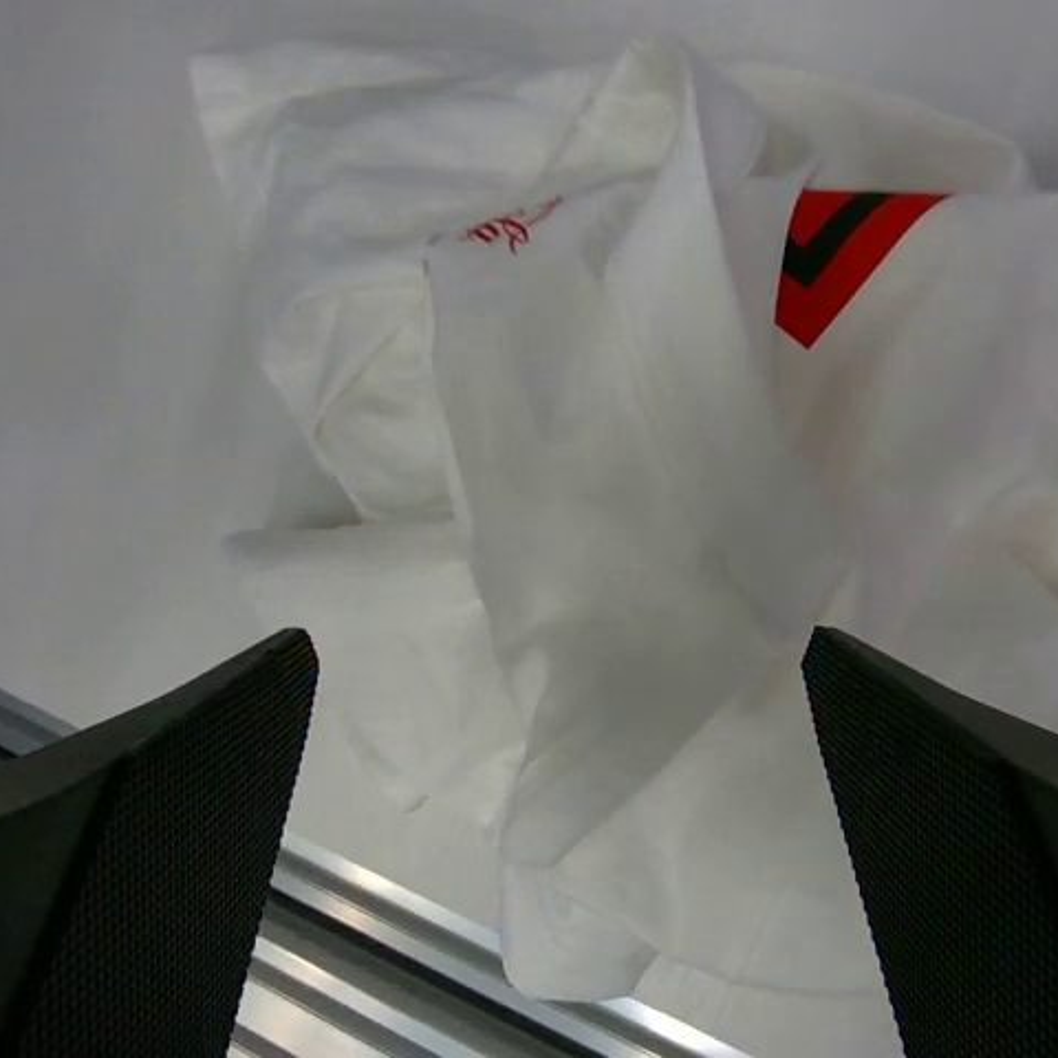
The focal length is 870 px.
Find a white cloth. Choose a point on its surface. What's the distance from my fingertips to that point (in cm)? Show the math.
Where the fingertips would meet: at (554, 651), depth ≈ 14.9 cm
White cloth: at (959, 428), depth ≈ 18.2 cm
Ahead = object depth - fingertip depth = 18.2 - 14.9 = 3.3 cm
Right of the fingertips ≈ 8.5 cm
Down from the fingertips ≈ -4.3 cm
Distance = √(ahead² + right² + down²) = √(3.3² + 8.5² + (-4.3)²) = 10.1 cm
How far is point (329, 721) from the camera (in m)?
0.337
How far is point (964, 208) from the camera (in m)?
0.182
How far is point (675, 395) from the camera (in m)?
0.163
